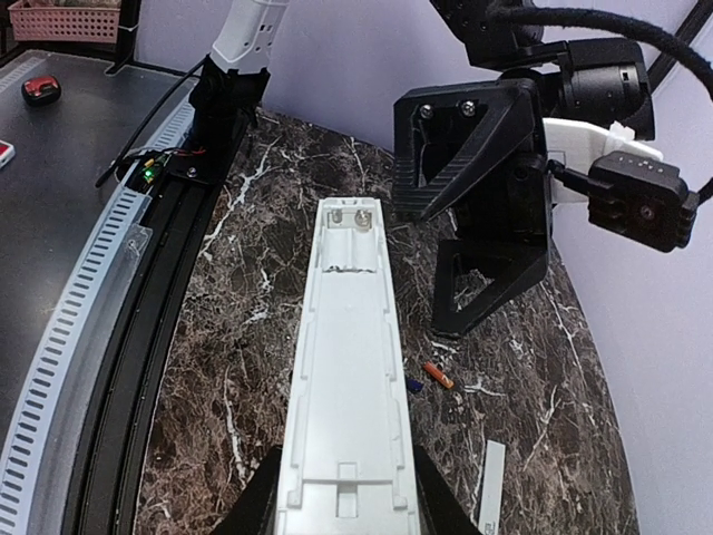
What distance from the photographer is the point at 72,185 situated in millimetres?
387

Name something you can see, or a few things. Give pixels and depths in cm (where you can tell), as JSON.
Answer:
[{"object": "red-orange battery", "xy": [438, 376], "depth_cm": 43.1}, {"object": "white remote control", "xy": [351, 368], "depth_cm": 9.5}, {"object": "dark blue battery", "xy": [412, 383]}]

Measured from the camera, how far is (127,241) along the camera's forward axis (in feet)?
1.238

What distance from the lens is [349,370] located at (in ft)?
0.308

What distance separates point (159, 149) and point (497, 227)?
0.475 meters

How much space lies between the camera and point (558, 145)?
0.542 feet

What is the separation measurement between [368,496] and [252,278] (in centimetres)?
37.4

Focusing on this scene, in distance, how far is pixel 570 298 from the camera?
683 mm

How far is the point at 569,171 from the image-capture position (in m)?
0.161

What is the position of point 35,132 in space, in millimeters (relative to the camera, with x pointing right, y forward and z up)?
(-455, 406, 199)

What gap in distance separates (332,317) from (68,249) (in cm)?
37.8

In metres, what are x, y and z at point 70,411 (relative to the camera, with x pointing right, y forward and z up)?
(-0.237, 0.255, -0.124)

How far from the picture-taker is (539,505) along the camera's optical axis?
37.1cm

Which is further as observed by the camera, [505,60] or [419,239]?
[419,239]

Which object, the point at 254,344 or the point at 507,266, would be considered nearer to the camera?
the point at 507,266

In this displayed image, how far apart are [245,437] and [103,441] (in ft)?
0.424

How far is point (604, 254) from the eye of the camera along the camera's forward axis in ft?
2.240

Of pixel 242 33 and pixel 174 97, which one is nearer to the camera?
pixel 242 33
